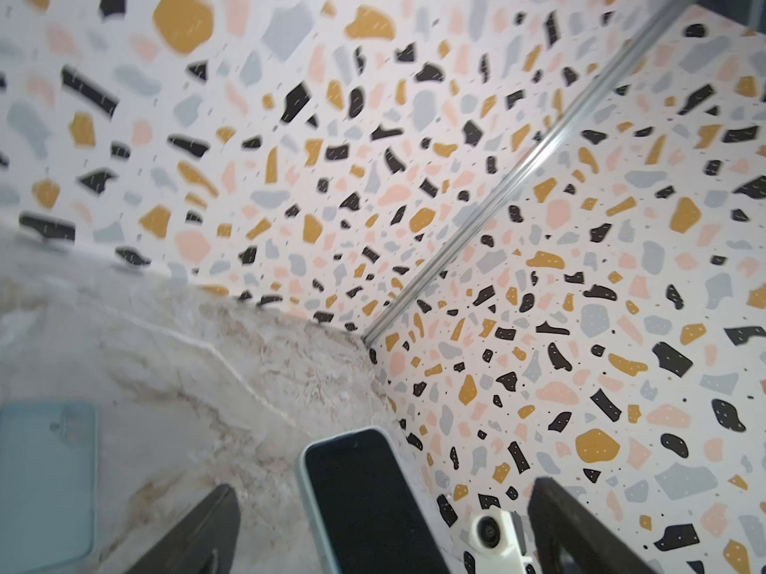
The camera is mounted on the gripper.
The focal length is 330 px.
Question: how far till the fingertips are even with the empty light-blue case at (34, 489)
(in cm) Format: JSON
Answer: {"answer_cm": 13.3}

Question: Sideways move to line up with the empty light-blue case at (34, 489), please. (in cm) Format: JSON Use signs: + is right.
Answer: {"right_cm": -30.8}

